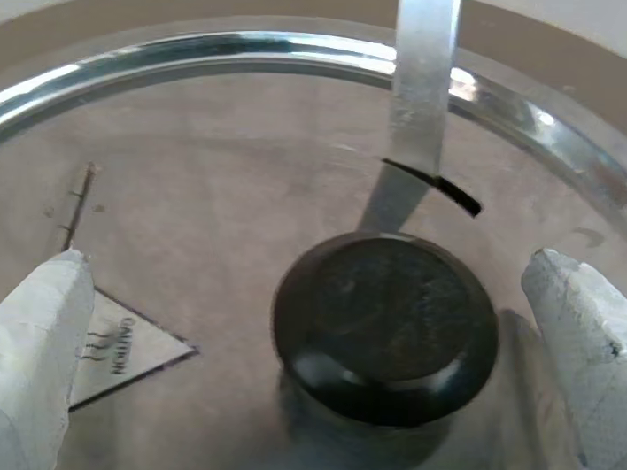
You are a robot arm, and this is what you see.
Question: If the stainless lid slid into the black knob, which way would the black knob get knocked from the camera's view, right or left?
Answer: right

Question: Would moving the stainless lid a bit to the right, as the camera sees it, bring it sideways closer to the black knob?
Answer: yes

